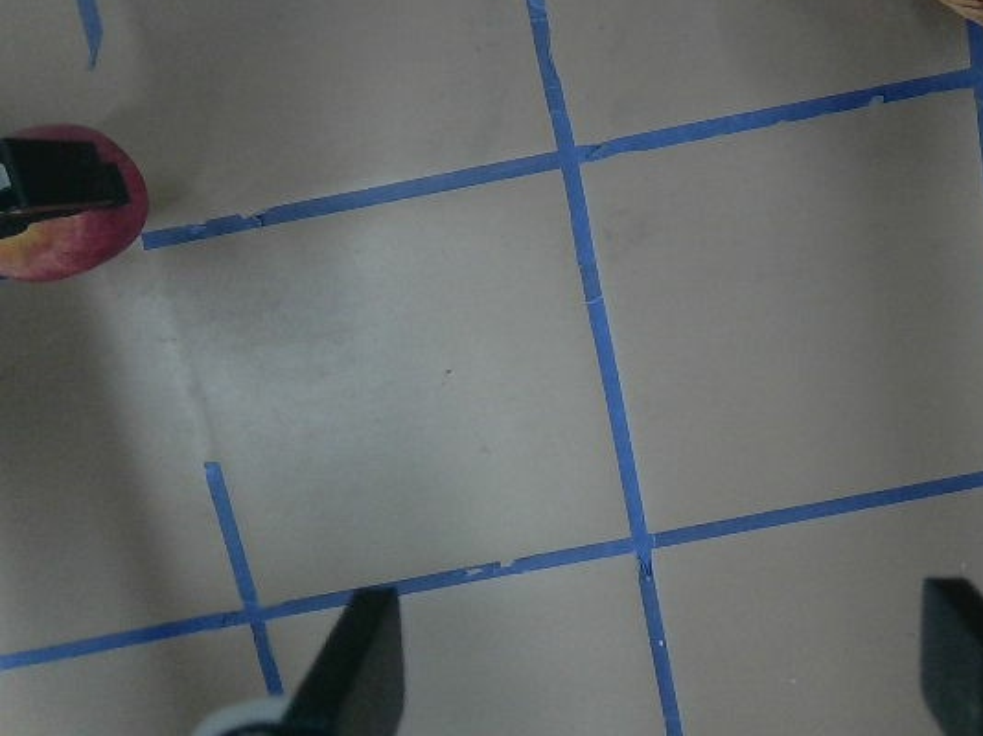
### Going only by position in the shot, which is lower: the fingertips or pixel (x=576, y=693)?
Pixel (x=576, y=693)

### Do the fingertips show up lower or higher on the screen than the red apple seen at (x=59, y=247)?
Lower

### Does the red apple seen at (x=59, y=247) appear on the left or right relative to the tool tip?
Left

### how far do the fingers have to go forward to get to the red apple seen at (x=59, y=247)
Approx. 26.5 cm

